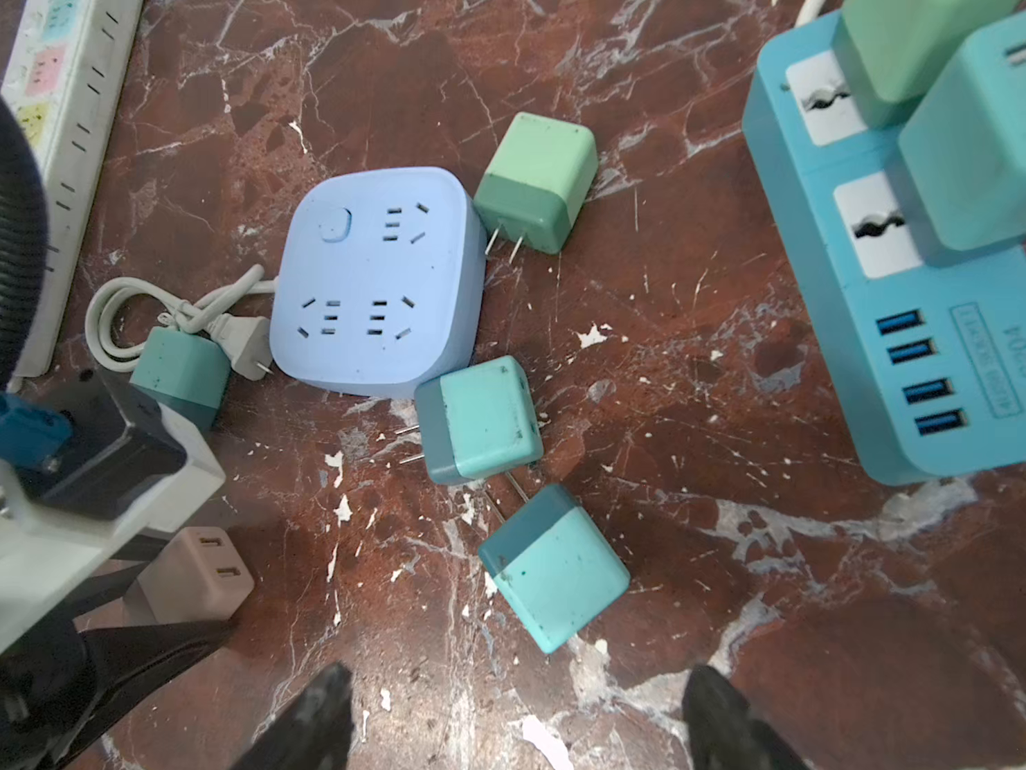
Suppose the image is cut in two down the middle and only the left piece is saved. Is the light blue socket hub at column 1002, row 160 in the saved piece?
No
If the blue socket block at column 476, row 405 were perfectly sharp in this shot, would any blur on the light blue socket hub at column 1002, row 160 come from it being behind the focus or in front of the focus?
In front of the focus
If the blue socket block at column 476, row 405 were packed so it is in the same image column as the light blue socket hub at column 1002, row 160, would that mean pushing it right?
Yes
In a top-to-bottom list of what's in the photo, would the blue socket block at column 476, row 405 be placed ahead of the light blue socket hub at column 1002, row 160?
No
If the light blue socket hub at column 1002, row 160 and the light-blue square socket block at column 554, row 566 were slid sideways until both sat on one line of sight from the camera, which would be hidden behind the other, the light-blue square socket block at column 554, row 566 or the light blue socket hub at column 1002, row 160?
The light-blue square socket block
